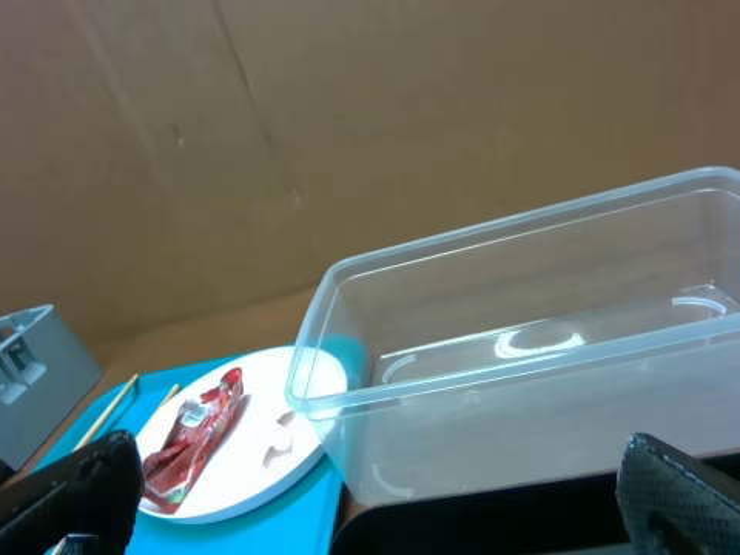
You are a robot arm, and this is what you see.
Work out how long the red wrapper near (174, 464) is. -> 0.129 meters
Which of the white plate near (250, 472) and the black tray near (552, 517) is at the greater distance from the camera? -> The white plate
